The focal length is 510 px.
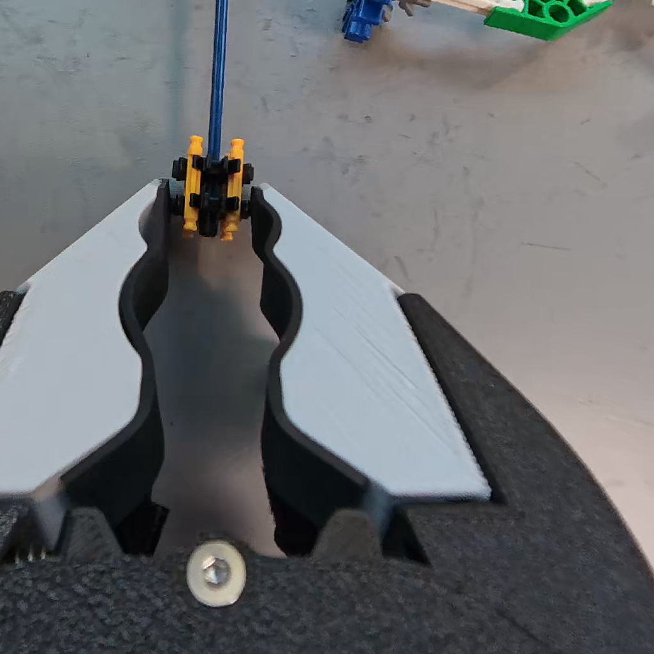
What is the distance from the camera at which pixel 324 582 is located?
57 mm

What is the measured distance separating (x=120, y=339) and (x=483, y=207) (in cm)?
12.6

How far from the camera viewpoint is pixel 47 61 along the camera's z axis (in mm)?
133

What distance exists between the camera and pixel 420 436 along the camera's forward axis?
0.256 feet

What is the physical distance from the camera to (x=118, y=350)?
0.079m

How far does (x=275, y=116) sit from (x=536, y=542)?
12.8cm

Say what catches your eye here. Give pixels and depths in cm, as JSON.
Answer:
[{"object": "rod", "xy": [220, 4], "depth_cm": 13.9}]

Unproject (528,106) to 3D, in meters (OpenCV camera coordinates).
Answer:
(0.062, -0.073, 0.173)

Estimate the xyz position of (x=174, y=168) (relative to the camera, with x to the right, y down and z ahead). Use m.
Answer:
(-0.044, -0.046, 0.135)

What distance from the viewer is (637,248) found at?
182 mm

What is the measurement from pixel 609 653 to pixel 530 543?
0.011m

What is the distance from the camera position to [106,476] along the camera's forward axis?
67 mm

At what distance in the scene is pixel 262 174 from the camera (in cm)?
15.2

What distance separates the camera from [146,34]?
141 mm
